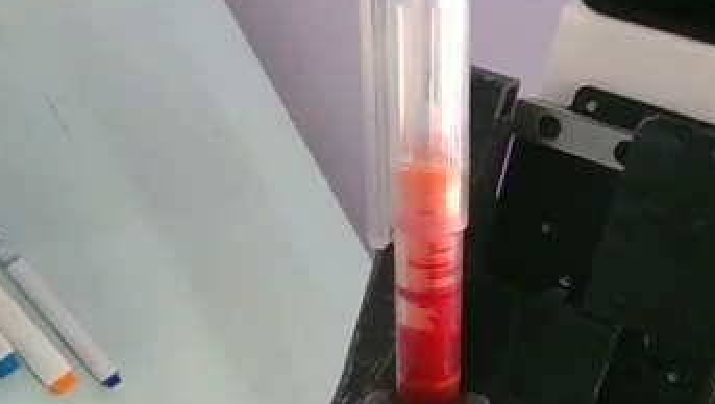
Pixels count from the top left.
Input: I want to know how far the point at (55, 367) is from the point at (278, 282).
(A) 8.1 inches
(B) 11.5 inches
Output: A
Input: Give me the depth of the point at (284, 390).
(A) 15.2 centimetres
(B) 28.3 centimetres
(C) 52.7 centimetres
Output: C
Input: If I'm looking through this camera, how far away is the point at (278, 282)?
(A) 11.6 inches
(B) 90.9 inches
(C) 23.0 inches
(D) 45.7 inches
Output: C
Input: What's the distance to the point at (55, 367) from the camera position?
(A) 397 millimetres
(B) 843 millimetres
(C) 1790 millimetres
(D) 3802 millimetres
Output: A
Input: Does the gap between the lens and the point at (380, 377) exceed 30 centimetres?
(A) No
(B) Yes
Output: A
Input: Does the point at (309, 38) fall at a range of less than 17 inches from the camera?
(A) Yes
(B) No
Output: B
